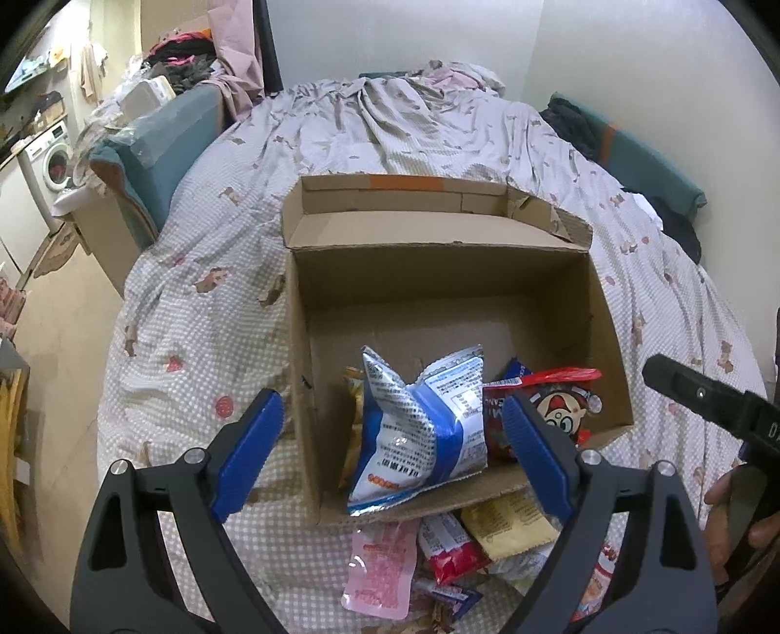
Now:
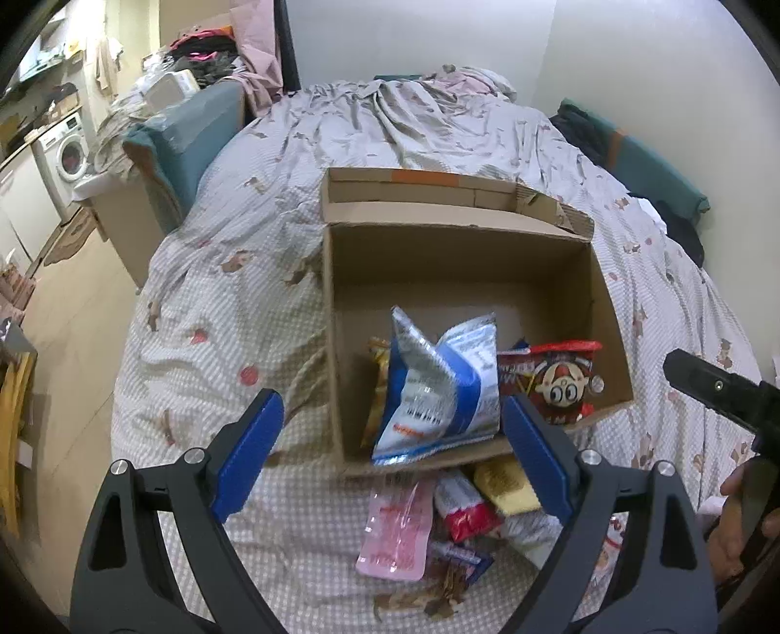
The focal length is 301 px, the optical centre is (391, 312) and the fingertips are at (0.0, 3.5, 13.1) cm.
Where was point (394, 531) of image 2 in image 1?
[377, 570]
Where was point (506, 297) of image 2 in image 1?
[496, 312]
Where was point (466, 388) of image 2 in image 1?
[446, 440]
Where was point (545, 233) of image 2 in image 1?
[538, 246]
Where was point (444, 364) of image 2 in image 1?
[421, 414]
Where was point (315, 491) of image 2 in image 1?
[295, 530]
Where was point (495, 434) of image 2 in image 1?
[484, 470]
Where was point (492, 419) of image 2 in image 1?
[478, 462]
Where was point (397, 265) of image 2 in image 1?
[373, 286]
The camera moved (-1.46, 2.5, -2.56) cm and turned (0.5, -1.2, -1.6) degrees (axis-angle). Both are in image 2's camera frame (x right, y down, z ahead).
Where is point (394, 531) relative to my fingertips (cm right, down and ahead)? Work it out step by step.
In image 1: (377, 570)
Lens distortion: too large to triangulate
Estimated depth ~ 18.7 cm
Right of the camera ~ 0.2 cm
Down from the camera ~ 16.9 cm
From the fingertips = (right, down, depth) - fingertips = (0.2, 16.9, 18.7) - (0.0, 3.5, 13.1) = (0.2, 13.4, 5.6) cm
If I closed now, would that point be between the fingertips? no
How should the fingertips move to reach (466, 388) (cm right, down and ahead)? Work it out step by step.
In image 1: (446, 440)
Lens distortion: too large to triangulate
Estimated depth ~ 17.5 cm
Right of the camera ~ 4.5 cm
Down from the camera ~ 4.6 cm
From the fingertips = (right, down, depth) - fingertips = (4.5, 4.6, 17.5) - (0.0, 3.5, 13.1) = (4.5, 1.1, 4.4) cm
If I closed now, would that point be between the fingertips? no
